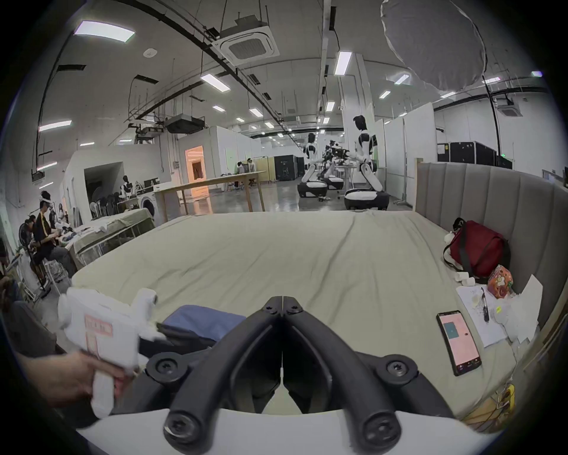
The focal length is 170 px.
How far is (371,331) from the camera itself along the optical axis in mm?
263

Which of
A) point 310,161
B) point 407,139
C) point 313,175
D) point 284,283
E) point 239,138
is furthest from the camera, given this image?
point 239,138

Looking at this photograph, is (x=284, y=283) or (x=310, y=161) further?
(x=310, y=161)

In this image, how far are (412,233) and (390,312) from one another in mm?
527

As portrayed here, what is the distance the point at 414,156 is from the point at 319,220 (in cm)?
268.9

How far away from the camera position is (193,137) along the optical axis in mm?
6390

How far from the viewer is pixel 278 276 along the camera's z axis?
0.482 meters

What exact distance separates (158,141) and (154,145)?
28.6 cm

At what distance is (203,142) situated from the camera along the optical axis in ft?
21.101

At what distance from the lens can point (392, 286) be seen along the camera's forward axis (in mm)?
370

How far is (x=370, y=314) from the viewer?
0.997ft

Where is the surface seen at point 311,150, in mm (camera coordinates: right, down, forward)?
(623, -1778, 3558)

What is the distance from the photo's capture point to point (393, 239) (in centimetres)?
62.1

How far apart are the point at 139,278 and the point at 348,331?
0.715 meters

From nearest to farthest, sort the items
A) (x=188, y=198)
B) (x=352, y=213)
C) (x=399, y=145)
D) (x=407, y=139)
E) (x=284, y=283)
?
(x=284, y=283), (x=352, y=213), (x=407, y=139), (x=399, y=145), (x=188, y=198)

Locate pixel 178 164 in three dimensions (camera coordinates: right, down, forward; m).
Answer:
(-5.181, -3.105, 6.846)

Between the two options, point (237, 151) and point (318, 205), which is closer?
point (318, 205)

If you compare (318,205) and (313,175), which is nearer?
(318,205)

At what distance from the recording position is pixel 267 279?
0.471 m

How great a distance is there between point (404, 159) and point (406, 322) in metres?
3.465

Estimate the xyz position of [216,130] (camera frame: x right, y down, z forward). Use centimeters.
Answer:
(-296.2, -423.3, 617.9)

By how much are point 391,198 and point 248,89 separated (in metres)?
5.407

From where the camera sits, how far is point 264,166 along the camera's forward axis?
7.908m
